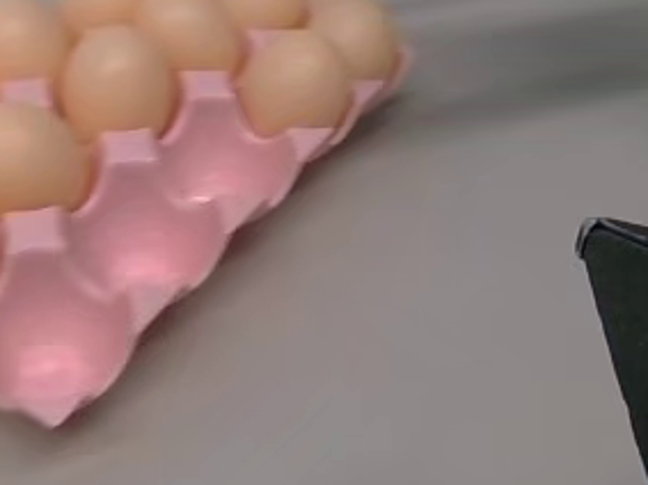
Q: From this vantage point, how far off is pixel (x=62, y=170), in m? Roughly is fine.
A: Somewhere near 0.27 m.
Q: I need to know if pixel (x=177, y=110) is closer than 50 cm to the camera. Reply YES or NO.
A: YES
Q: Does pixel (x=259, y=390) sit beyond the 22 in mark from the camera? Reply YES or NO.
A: NO
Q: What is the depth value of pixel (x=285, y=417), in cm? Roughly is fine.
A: The depth is 26 cm.
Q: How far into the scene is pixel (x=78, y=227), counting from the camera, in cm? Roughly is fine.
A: Looks like 27 cm.
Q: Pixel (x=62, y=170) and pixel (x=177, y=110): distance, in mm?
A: About 53 mm, straight-line.
